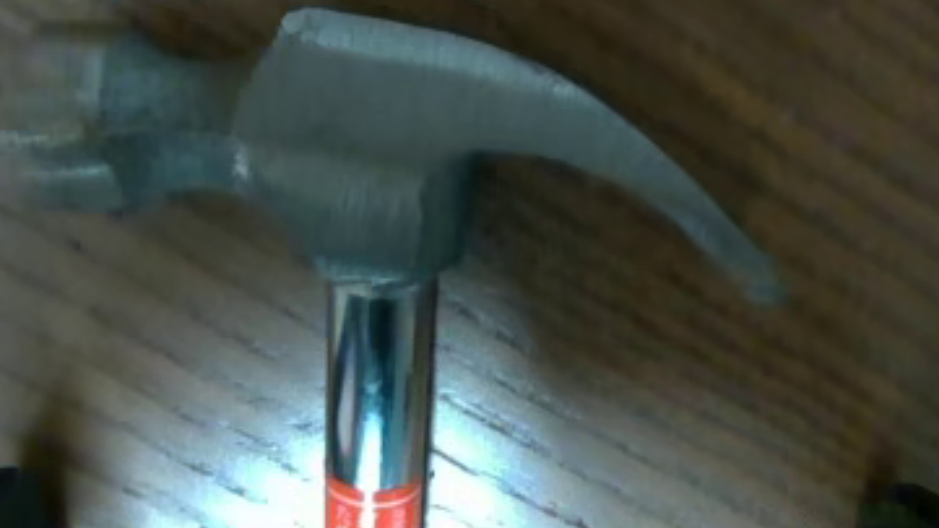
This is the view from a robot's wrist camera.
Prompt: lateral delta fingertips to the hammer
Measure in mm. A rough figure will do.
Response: left by 9 mm

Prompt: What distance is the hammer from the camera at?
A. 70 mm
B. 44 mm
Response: A

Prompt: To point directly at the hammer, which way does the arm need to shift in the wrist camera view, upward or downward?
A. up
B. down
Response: A

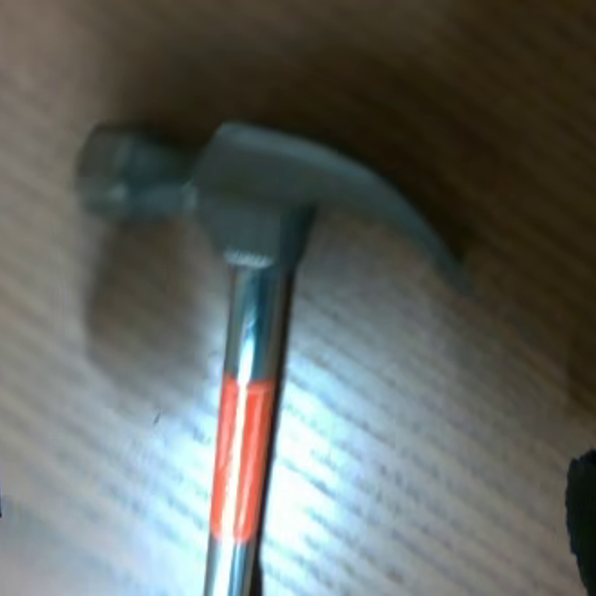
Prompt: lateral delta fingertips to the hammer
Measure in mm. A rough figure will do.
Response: left by 4 mm

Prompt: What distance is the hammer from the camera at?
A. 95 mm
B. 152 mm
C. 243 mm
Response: A

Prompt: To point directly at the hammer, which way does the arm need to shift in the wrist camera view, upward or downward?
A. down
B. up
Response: B

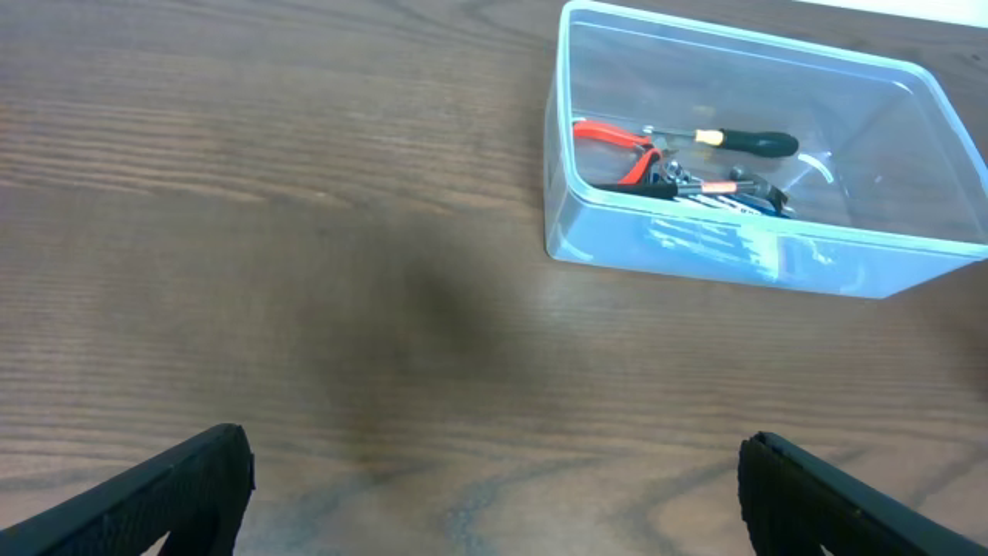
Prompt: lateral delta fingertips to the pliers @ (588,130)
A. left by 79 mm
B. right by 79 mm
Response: B

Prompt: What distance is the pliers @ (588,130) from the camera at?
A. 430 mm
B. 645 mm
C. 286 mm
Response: A

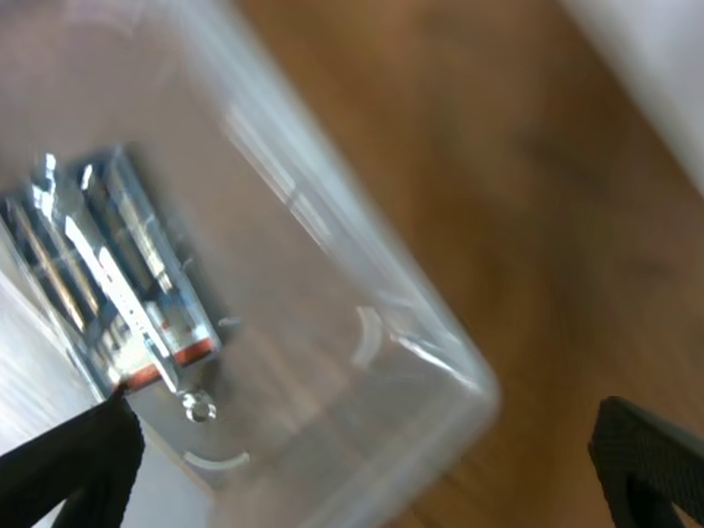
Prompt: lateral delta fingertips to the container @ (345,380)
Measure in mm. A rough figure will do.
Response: left by 12 mm

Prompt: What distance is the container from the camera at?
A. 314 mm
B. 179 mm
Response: A

